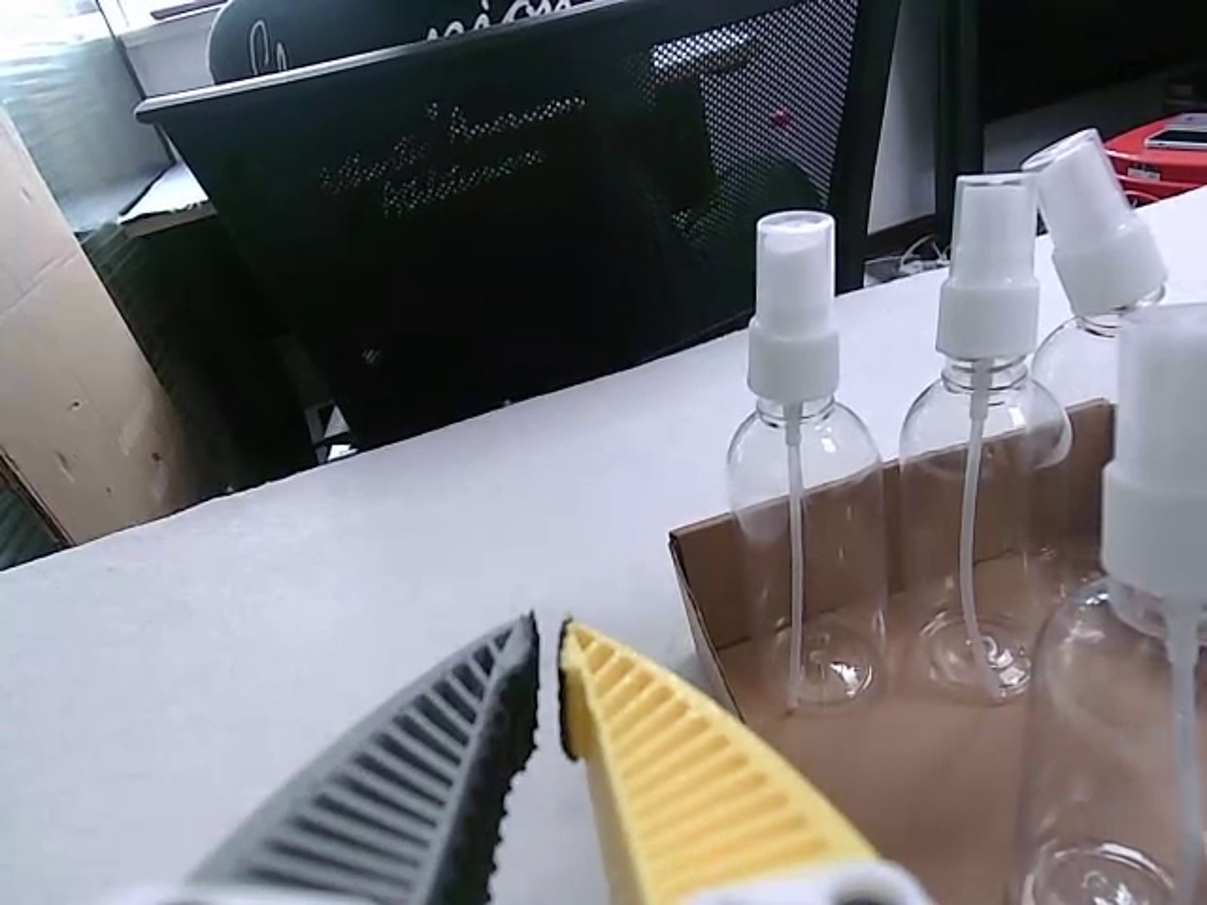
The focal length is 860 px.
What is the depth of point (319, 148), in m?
0.494
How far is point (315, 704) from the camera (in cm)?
31.8
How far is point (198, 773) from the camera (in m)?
0.302
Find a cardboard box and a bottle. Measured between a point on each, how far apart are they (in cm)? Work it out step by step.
Cardboard box: pixel (919, 764), depth: about 25.0 cm
Bottle: pixel (840, 640), depth: about 26.4 cm
Offset in the image plane: about 3.8 cm
Depth offset = 26.4 - 25.0 = 1.4 cm
Straight-line distance = sqrt(offset in the image plane^2 + depth offset^2) = sqrt(3.8^2 + 1.4^2) = 4.0 cm
